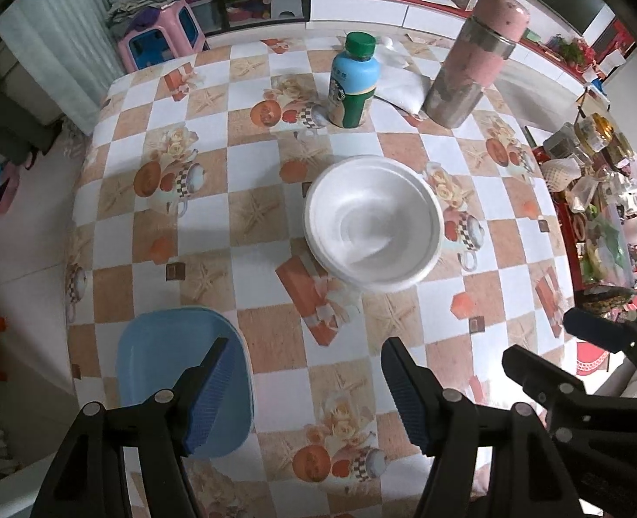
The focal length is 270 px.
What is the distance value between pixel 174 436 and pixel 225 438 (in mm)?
181

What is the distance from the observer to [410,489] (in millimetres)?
219

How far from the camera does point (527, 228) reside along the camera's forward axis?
0.300 m

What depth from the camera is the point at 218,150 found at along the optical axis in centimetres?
29.6

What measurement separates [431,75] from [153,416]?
0.535 m

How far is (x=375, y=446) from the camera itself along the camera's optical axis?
0.233 m

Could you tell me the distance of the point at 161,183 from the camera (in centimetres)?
28.1

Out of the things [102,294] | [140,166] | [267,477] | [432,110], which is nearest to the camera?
[267,477]

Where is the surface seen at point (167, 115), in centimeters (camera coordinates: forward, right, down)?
(30.4, -21.4, -21.2)

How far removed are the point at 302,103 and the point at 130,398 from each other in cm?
40.8

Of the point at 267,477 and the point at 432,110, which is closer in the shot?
the point at 267,477

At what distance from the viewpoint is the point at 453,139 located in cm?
32.6

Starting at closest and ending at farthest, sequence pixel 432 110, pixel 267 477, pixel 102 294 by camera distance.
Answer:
pixel 267 477 → pixel 102 294 → pixel 432 110

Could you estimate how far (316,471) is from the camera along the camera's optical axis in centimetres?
22.2

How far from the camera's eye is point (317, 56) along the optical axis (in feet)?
1.136

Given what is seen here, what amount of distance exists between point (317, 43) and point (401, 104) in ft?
0.648

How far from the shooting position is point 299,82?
33.0 cm

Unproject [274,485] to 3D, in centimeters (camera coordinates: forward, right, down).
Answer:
(21.3, -4.6, 24.8)

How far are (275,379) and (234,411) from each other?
5.3cm

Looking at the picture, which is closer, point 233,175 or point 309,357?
point 309,357

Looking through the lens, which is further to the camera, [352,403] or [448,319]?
[448,319]

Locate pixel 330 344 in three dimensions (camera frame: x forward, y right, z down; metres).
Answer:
(0.255, 0.012, 0.084)

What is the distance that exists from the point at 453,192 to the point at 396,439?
0.989ft
